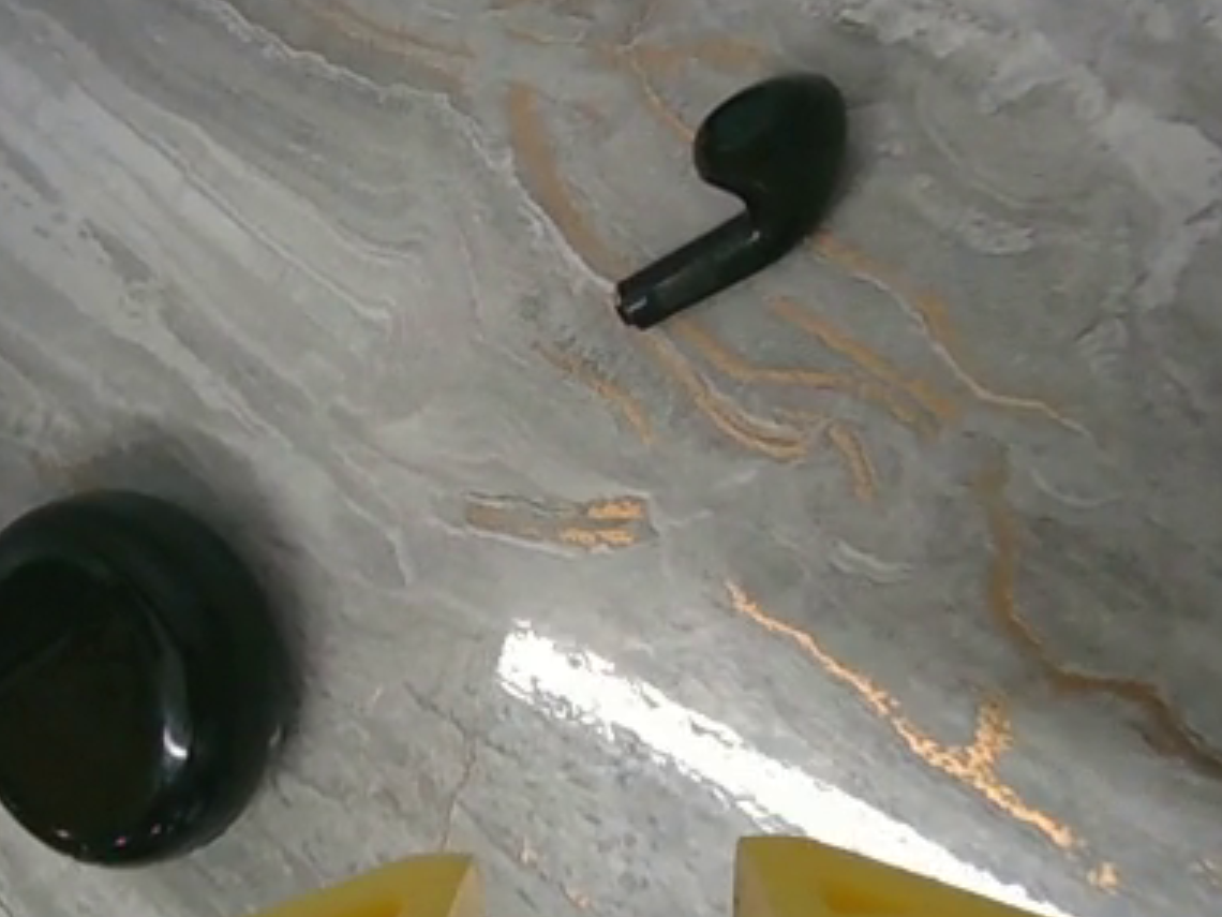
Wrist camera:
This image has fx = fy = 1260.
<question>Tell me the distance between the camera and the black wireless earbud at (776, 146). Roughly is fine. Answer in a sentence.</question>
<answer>The camera depth at the black wireless earbud at (776, 146) is 12 centimetres.</answer>
